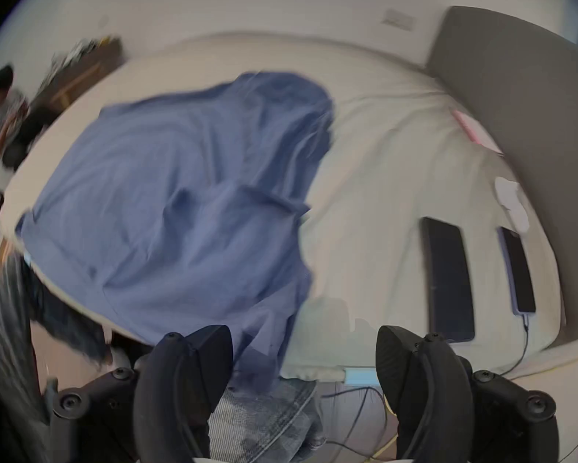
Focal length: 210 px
how far away is the spot at (144, 179) from the camera in this shot
a) 26.9 cm b) 12.6 cm
a
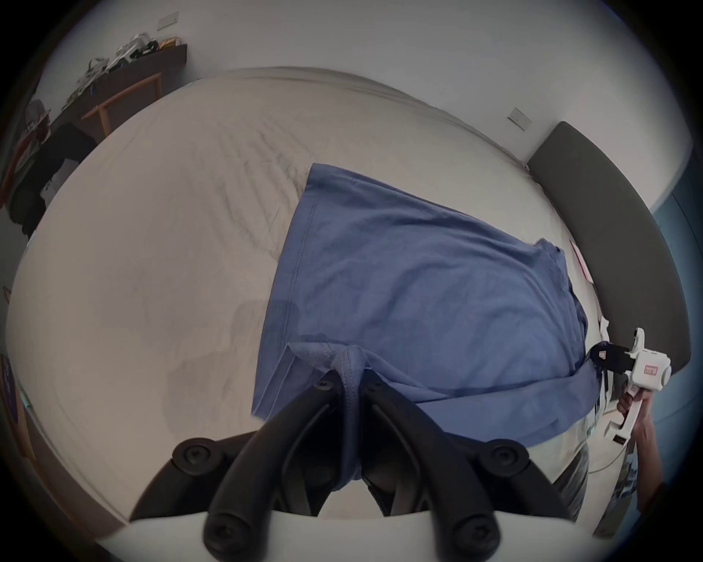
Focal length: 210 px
how far away is the spot at (266, 141) from the camera in this shot
a) 14.7 cm b) 8.2 cm c) 26.5 cm d) 47.8 cm
c
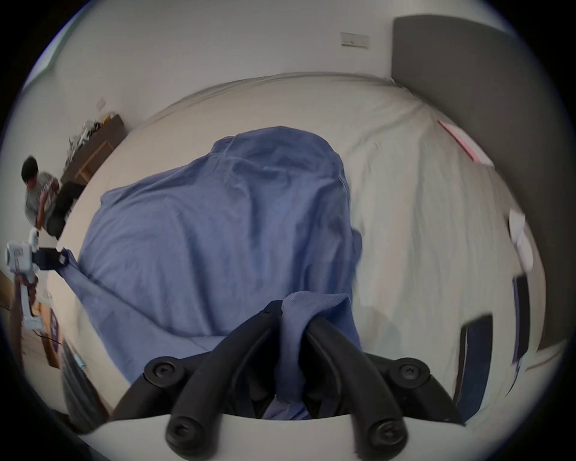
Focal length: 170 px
how far away is the spot at (242, 96) from the camera in this shot
a) 53.9 cm b) 101.1 cm
a
